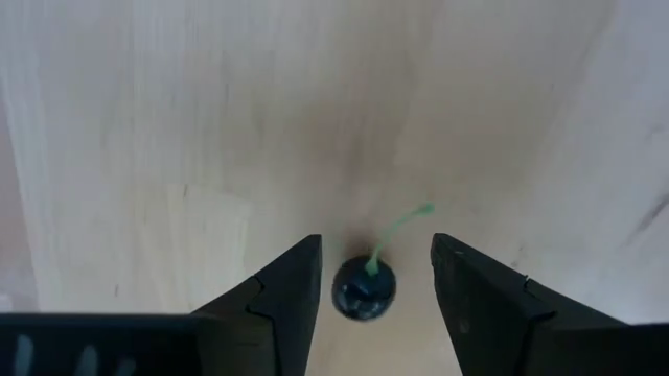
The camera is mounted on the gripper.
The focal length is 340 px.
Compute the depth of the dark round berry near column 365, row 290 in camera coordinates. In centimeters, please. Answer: Approx. 12.7 cm
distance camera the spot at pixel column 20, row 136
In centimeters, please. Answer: Approx. 12.8 cm
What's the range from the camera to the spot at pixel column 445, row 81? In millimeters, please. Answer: Approx. 116 mm
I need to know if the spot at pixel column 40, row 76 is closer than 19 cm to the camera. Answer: Yes
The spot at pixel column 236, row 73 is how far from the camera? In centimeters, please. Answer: Approx. 11.8 cm
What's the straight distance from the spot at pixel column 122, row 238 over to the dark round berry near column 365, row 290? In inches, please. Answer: Approx. 4.2 in
